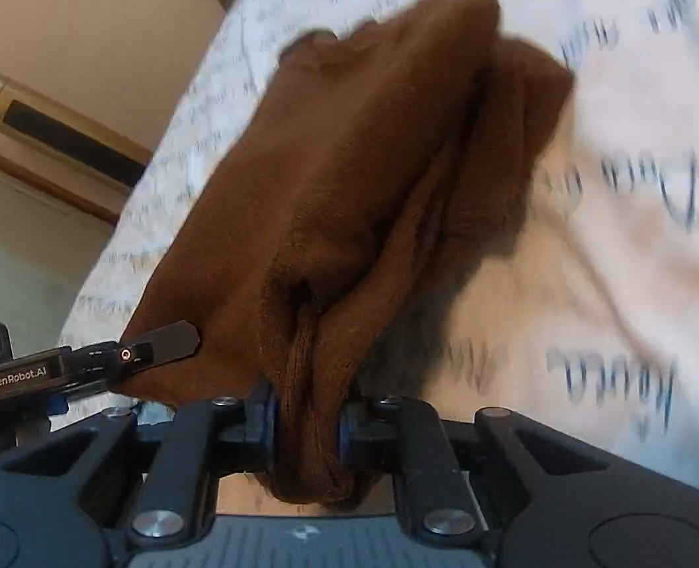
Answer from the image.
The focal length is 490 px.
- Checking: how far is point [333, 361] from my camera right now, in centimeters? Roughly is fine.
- It's about 13 cm away.
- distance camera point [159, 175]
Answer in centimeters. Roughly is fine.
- 57 cm.
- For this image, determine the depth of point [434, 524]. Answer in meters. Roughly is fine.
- Close to 0.06 m.
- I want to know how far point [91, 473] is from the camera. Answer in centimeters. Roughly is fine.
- 6 cm from the camera.
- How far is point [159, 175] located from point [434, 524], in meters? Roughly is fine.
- It comes to 0.59 m.
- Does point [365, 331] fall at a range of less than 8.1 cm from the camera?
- No
